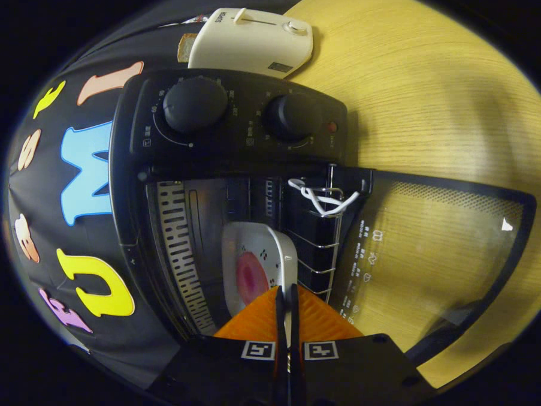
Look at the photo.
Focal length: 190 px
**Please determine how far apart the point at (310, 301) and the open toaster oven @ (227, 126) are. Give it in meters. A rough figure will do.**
0.13 meters

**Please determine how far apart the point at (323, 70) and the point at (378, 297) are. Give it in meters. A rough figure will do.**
0.29 meters

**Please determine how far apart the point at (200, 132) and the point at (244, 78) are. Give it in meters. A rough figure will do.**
0.05 meters

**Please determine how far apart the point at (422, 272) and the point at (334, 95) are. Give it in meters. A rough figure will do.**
0.21 meters

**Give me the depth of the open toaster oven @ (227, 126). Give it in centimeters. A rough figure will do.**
10 centimeters

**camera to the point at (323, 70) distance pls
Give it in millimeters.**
176 millimeters

